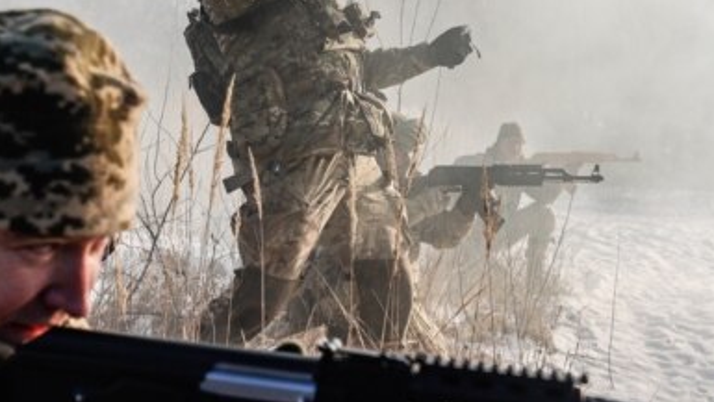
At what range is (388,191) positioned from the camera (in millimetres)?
5143

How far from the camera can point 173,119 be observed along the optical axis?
26239 mm

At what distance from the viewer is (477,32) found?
2610 cm

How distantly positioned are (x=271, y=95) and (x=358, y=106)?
50 cm

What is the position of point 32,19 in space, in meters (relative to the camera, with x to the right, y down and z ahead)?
(-0.51, -0.29, 1.33)

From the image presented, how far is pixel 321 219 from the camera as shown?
4.57 m

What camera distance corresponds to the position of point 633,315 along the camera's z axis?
8.28m

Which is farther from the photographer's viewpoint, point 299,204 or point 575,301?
point 575,301

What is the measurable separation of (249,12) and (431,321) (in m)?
2.19

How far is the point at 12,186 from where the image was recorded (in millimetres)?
1278

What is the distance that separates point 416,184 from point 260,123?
2666 millimetres

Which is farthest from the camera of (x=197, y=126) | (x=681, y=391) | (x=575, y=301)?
(x=197, y=126)

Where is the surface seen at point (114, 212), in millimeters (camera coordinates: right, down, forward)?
(-400, 18, 1400)

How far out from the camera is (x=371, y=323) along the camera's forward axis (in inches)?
189

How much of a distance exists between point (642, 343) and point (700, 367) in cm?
77

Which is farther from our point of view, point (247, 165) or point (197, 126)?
point (197, 126)

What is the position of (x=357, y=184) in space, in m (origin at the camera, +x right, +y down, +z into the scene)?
(0.00, -0.10, 4.92)

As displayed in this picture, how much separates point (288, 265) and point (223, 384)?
10.3ft

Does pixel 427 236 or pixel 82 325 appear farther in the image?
pixel 427 236

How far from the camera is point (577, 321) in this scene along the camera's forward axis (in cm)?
783

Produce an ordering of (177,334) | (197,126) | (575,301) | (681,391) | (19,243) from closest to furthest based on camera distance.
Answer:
1. (19,243)
2. (177,334)
3. (681,391)
4. (575,301)
5. (197,126)

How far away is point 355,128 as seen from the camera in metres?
4.66

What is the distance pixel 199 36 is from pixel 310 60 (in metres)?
0.67
